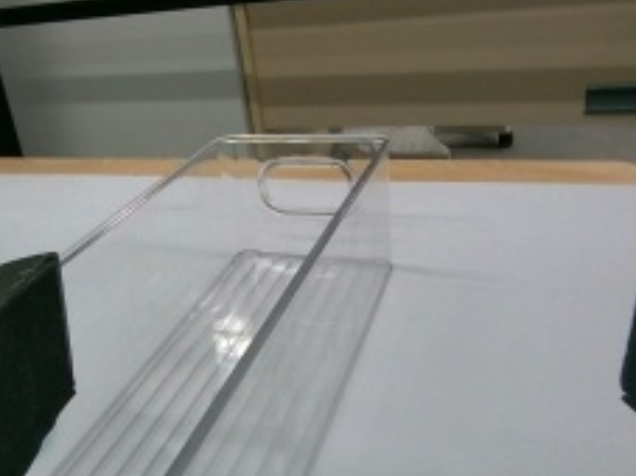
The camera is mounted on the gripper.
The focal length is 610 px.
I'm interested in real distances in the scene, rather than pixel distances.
Operator: The point at [284, 26] from the point at [432, 88], distance? Round it. Spell it out.
Robot: thirty-nine centimetres
Operator: Report the depth difference of the point at [581, 15] with respect to the point at [250, 292]. Round it. Spell it out.
Robot: ninety-seven centimetres
Operator: the depth at the point at [458, 63]? Round it. Spell it out.
Robot: one hundred forty-one centimetres
Operator: Tell me how far it is between the point at [250, 292] and the point at [158, 362]. Round it. Spell it out.
Robot: seven centimetres
Operator: What is the distance between the camera and the point at [116, 242]? Round it. Spell it out.
Robot: twenty-five centimetres
Operator: What's the as-the-crow-flies distance from the point at [116, 242] to the point at [581, 15]? Round it. Spell it out.
Robot: one hundred thirty centimetres
